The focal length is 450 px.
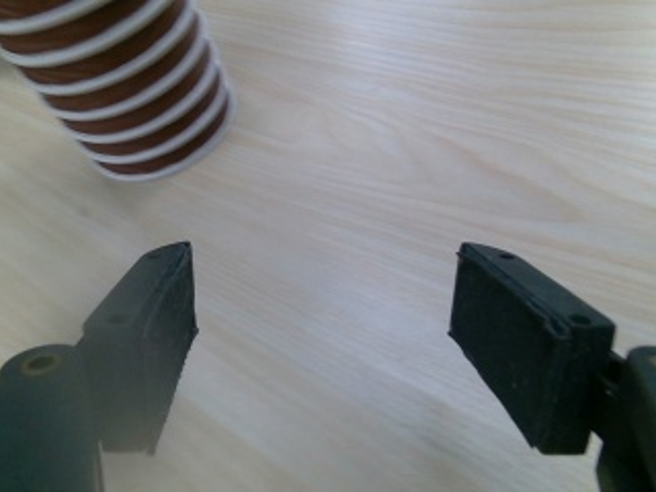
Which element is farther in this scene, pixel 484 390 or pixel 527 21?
pixel 527 21

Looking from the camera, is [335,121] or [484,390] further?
[335,121]

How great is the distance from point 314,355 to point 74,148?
0.632ft

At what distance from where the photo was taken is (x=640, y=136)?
0.634 ft

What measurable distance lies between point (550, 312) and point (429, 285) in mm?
95

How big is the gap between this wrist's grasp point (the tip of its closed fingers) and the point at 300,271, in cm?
7.0

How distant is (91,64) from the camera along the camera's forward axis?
0.17 metres

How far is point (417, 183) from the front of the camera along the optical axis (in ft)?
0.65

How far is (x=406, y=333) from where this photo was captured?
163 mm

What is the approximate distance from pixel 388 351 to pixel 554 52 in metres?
0.17

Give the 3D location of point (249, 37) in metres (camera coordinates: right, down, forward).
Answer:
(-0.050, -0.131, 0.276)

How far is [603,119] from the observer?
0.20 m

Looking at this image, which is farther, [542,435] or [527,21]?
[527,21]

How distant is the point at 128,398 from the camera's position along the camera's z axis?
2.66 inches

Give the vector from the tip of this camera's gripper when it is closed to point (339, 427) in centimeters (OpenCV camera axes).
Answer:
(0.6, 5.4, 3.6)

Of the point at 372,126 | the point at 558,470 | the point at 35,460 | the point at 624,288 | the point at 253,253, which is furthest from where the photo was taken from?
the point at 372,126

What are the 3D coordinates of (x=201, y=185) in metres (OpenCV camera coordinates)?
(-0.063, -0.030, 0.216)

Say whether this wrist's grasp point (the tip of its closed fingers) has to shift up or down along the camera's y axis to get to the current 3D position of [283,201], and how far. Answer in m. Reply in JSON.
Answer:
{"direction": "up", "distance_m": 0.027}

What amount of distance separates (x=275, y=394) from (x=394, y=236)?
0.254 feet

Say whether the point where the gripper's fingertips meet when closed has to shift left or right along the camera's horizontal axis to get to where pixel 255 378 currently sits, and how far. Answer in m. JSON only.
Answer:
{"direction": "left", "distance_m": 0.024}

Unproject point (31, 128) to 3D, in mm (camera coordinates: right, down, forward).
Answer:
(-188, -75, 265)

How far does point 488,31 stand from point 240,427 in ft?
0.75

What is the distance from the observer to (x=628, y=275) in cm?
16.3

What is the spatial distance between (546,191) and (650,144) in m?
0.05

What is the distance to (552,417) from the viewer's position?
0.08m

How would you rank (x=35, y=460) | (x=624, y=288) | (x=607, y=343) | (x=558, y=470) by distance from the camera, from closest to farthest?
1. (x=35, y=460)
2. (x=607, y=343)
3. (x=558, y=470)
4. (x=624, y=288)

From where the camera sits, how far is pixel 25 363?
0.198 ft
